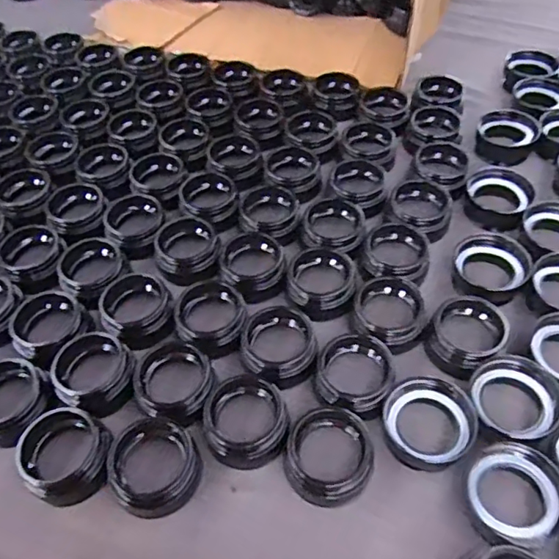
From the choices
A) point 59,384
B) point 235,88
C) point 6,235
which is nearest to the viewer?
point 59,384

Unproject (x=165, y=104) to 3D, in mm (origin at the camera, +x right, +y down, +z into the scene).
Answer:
(-149, -229, 709)

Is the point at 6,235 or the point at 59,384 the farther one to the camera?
the point at 6,235

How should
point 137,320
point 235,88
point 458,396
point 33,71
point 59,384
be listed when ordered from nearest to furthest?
point 458,396
point 59,384
point 137,320
point 235,88
point 33,71

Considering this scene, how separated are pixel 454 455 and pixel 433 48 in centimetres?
60.6

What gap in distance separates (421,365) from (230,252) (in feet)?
0.686

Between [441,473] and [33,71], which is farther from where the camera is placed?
[33,71]

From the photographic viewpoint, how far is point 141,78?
0.752 metres

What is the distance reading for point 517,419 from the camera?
437 millimetres

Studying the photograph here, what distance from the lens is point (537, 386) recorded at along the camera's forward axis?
42.7cm

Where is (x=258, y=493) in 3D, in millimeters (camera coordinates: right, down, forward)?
(-16, 161, 414)

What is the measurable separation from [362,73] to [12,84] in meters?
0.495

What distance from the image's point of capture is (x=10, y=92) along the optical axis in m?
0.764

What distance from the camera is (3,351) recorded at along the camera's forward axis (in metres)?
0.512

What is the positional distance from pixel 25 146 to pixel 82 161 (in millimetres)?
96

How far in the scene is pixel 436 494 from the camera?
40.0 centimetres

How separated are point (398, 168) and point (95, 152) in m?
0.368

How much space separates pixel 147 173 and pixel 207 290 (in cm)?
20.6

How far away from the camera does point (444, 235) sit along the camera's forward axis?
577 mm

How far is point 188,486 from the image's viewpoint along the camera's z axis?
41.4 centimetres

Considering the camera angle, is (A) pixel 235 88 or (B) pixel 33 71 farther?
(B) pixel 33 71

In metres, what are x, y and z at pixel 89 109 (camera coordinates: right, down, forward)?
(-0.250, -0.224, 0.716)

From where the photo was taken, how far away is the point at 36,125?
2.340 feet
